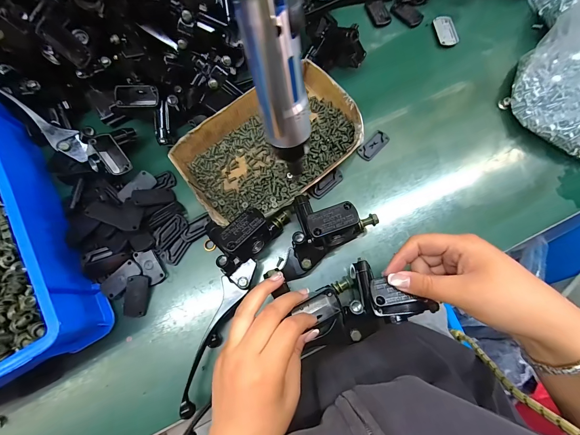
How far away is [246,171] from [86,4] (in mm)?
251

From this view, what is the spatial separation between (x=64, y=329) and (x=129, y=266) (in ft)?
0.301

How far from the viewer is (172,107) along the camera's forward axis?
36.8cm

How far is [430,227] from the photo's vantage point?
14.18 inches

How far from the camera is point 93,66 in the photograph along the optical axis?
1.106 feet

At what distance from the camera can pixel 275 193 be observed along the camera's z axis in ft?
1.187

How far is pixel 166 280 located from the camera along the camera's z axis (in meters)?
0.351

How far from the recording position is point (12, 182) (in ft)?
0.965

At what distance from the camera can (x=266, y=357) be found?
0.224 meters

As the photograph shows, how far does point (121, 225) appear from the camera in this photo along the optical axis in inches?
13.22

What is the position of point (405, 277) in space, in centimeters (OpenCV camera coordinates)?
(10.6, 5.5, 25.8)

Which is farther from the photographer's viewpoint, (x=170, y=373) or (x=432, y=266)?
(x=170, y=373)

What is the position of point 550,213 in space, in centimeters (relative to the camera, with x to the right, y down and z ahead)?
(33.0, -0.5, 35.6)

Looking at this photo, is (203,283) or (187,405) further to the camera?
(203,283)

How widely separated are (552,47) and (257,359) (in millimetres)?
490

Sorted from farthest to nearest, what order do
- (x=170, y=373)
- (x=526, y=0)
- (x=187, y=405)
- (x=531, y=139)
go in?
(x=526, y=0)
(x=531, y=139)
(x=170, y=373)
(x=187, y=405)

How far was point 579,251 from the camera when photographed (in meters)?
0.573

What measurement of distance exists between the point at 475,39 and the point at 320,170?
16.57 inches

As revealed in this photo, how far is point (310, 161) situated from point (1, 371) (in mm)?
365

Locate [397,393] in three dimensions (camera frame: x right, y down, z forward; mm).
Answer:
(81, 133, 212)

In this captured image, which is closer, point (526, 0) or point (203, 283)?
point (203, 283)

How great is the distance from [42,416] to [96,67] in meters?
0.413

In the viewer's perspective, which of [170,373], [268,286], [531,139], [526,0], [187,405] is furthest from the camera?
[526,0]
